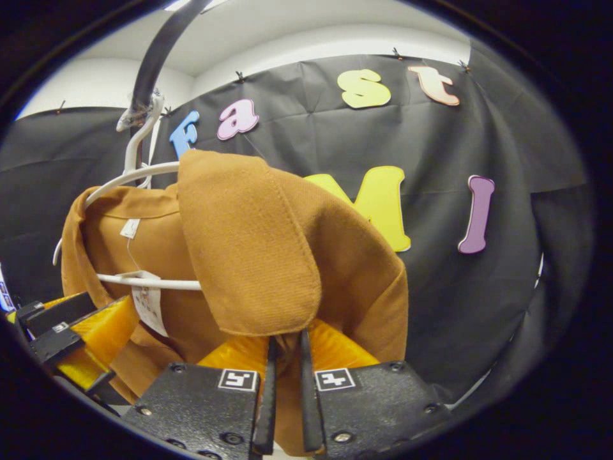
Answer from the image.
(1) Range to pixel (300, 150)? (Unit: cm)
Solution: about 65.0 centimetres
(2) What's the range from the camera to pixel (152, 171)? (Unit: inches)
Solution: about 4.5 inches
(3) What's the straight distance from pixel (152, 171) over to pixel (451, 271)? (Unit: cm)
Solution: about 75.7 centimetres
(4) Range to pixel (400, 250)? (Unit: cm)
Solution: about 56.9 centimetres
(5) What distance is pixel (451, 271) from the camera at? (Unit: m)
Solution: about 0.542 metres
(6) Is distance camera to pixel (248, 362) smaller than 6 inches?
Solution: yes
